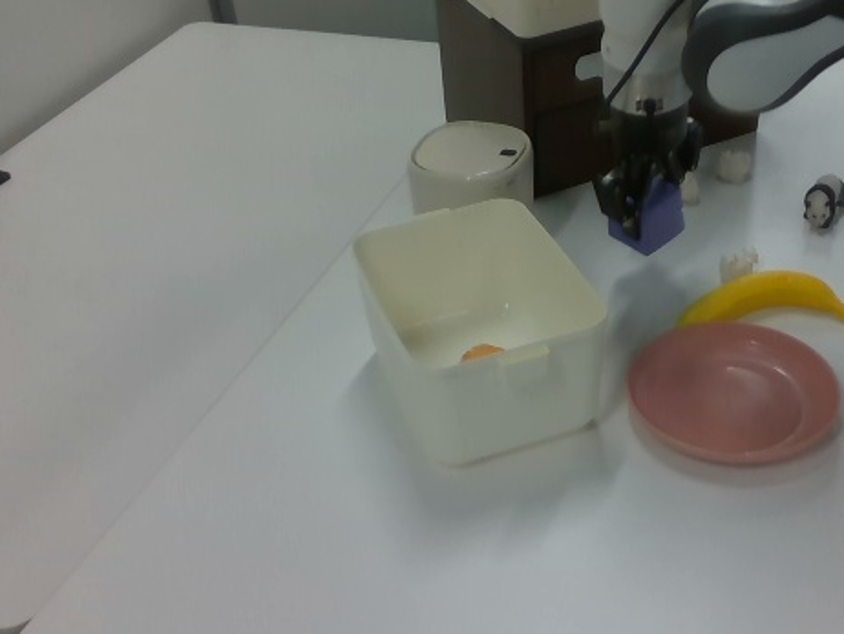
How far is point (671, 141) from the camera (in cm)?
107.4
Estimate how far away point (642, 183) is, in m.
1.120
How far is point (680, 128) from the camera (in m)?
1.073
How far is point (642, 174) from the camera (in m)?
1.117
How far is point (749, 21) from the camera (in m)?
0.870
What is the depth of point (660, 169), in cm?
113.4
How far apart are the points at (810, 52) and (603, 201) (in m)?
0.299
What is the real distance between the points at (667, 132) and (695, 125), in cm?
9.1
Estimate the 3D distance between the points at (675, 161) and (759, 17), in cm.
27.9
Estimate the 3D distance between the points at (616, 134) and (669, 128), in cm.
5.4
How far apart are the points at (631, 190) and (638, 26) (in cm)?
20.9
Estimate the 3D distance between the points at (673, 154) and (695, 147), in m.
0.047
